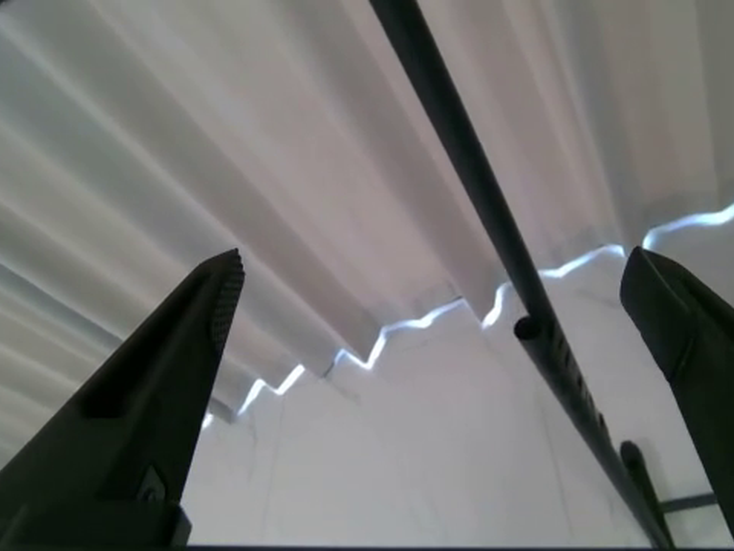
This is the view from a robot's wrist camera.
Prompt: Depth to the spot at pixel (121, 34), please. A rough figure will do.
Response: Roughly 3 ft from the viewpoint.

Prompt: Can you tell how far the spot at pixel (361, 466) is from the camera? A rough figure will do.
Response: 4 ft or so.

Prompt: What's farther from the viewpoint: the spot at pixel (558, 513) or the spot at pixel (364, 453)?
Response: The spot at pixel (364, 453) sits farther back.

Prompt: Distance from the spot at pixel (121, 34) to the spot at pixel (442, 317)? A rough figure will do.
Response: 3 ft or so.

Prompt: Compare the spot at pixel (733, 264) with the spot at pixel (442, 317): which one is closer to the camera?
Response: That's the spot at pixel (733, 264).

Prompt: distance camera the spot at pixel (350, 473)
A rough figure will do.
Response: 4 ft or so.

